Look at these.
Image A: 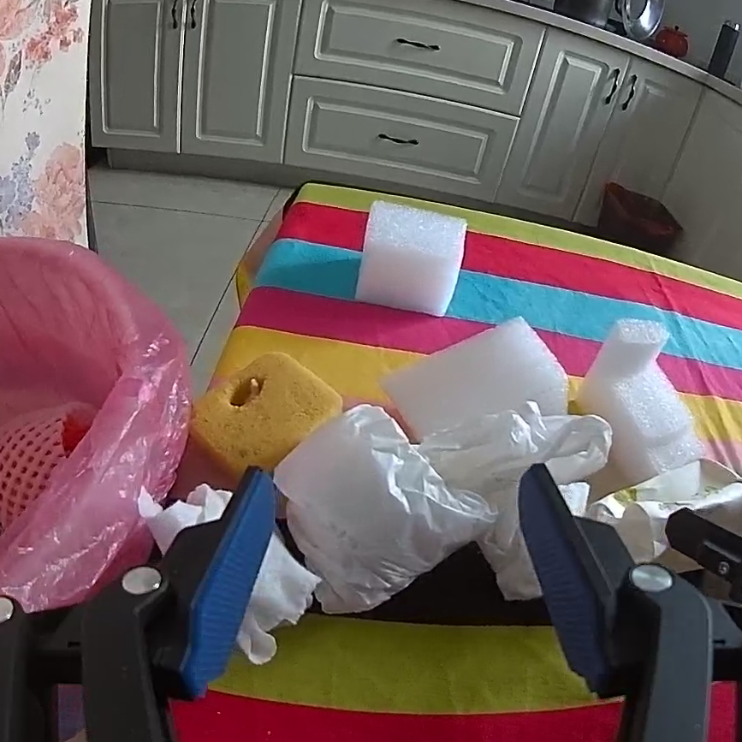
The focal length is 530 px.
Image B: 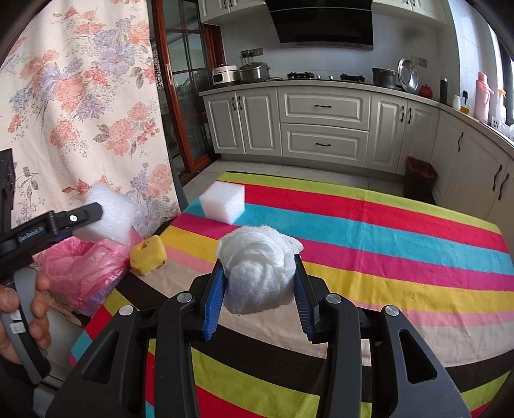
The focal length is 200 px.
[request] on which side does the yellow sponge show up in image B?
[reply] Left
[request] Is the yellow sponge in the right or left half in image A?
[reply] Left
